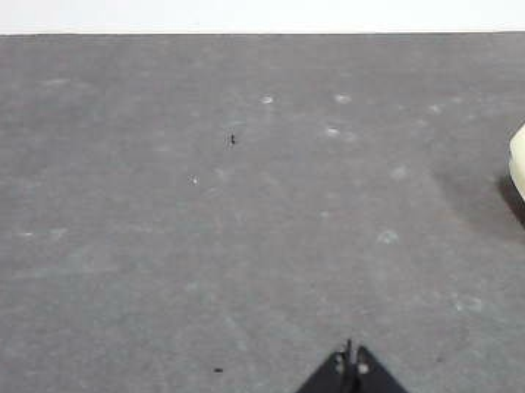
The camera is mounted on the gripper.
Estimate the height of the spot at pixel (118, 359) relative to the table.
0.0 cm
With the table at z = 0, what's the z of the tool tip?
11.7 cm
